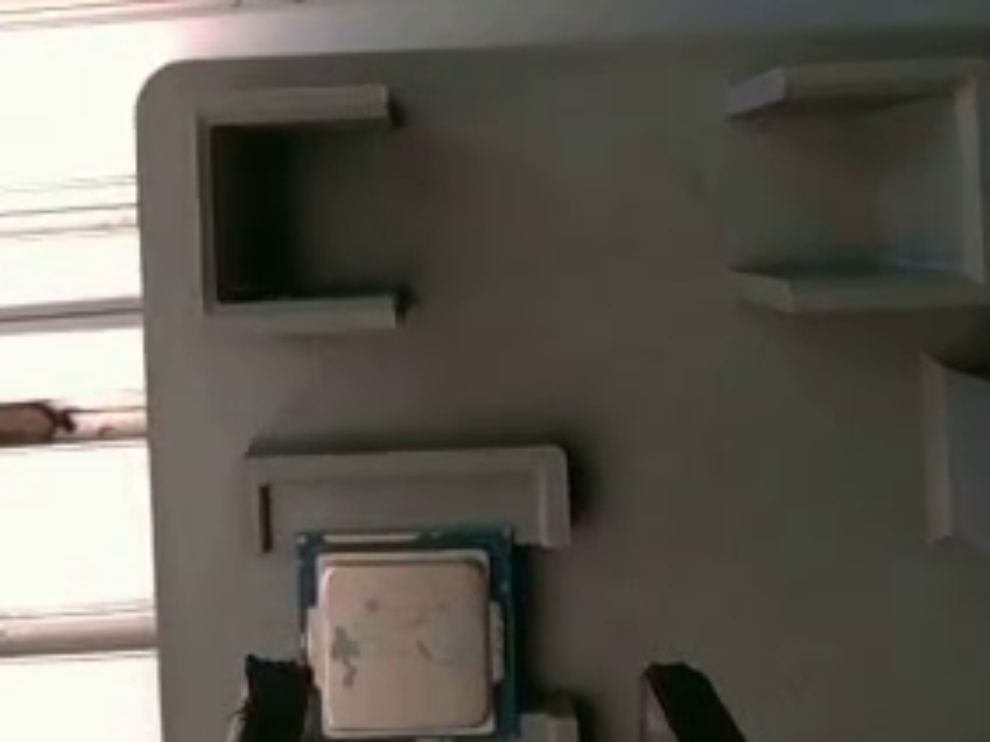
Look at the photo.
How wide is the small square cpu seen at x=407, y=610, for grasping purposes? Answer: Approximately 0.036 metres.
